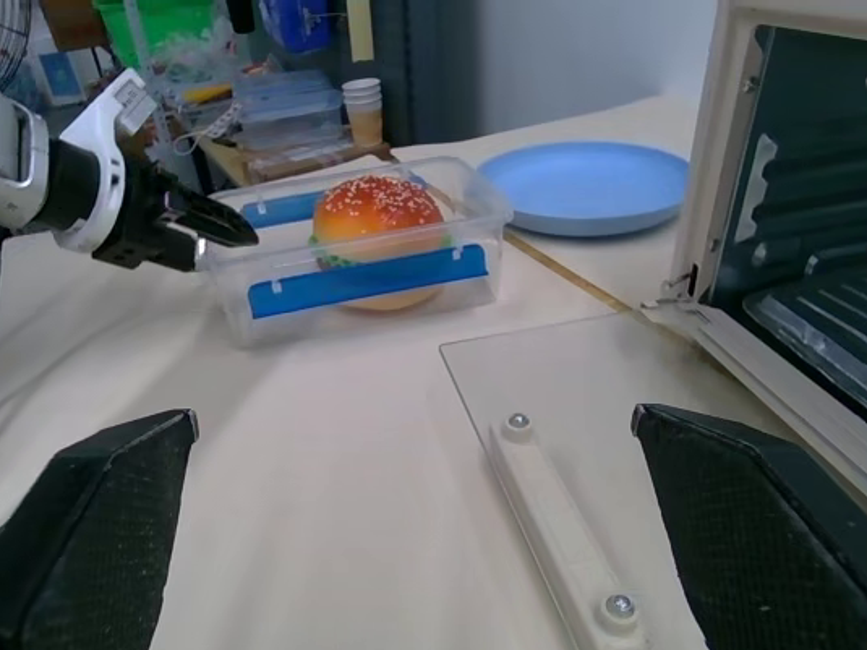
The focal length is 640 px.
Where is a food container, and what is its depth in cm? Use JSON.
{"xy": [277, 287], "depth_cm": 37.6}
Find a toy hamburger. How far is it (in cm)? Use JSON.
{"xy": [363, 206], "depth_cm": 40.3}
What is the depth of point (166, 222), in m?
0.38
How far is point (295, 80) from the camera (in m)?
1.14
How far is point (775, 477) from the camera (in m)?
0.07
